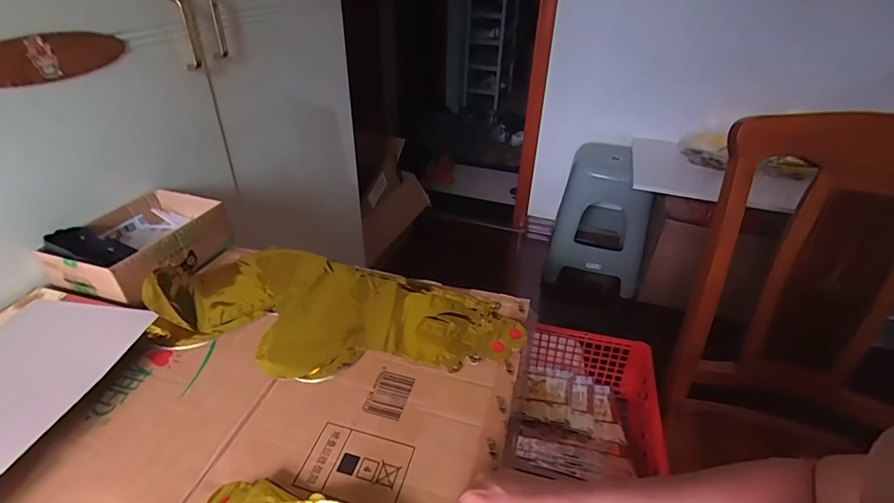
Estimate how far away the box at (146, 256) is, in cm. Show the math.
Edge pixels: (61, 288), (221, 202)
Physical size ≈ 25.3 cm
Size in the image = √((221 - 61)² + (288 - 202)²) = 182 px
Focal length ≈ 450 px
Depth = focal length × physical size / size in the image = 450 × 25.3 / 182 = 62.6 cm
